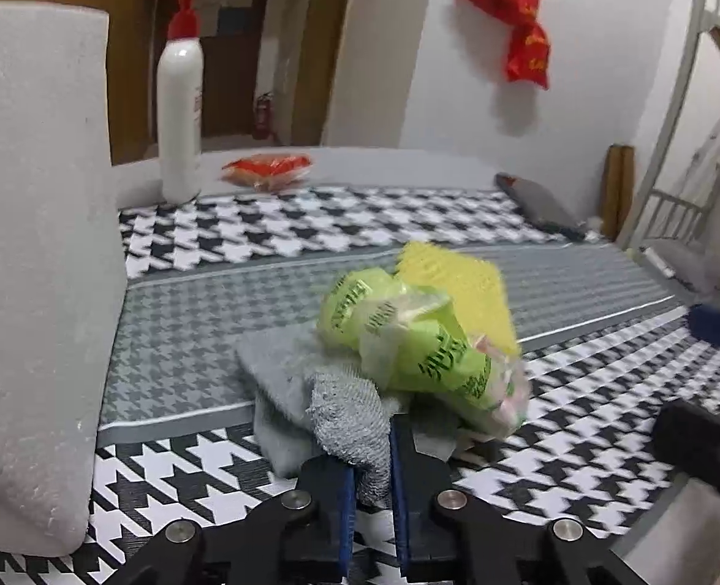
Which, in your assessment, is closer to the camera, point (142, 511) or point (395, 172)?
point (142, 511)

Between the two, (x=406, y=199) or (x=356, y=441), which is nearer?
(x=356, y=441)

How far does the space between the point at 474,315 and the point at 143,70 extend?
11.642 feet

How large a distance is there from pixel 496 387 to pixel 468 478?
46 mm

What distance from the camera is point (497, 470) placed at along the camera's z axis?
14.0cm

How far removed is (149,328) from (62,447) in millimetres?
98

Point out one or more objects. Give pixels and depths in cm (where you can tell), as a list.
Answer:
- green wipes pack (418, 356): 11.2 cm
- grey cloth (308, 387)

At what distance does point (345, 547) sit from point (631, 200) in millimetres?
2476

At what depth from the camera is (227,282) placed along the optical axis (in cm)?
22.2

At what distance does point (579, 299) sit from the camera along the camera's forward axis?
0.270 meters

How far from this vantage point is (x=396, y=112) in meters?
1.318

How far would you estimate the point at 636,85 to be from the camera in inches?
58.69

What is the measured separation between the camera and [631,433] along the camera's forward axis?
161 millimetres

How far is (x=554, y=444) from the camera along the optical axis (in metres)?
0.153

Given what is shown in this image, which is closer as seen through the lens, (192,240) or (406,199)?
(192,240)

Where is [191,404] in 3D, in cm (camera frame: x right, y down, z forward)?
(-7.4, 4.7, 14.8)

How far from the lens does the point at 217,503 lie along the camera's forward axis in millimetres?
114

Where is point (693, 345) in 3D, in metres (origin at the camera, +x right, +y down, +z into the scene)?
(0.315, 0.041, 0.250)
